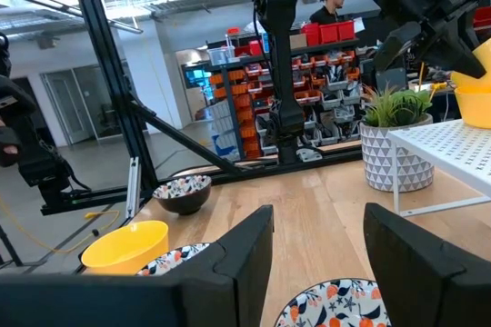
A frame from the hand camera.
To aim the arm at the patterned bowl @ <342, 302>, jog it four centimetres to the right and fifteen centimetres down.
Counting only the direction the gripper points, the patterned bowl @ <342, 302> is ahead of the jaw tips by eleven centimetres.
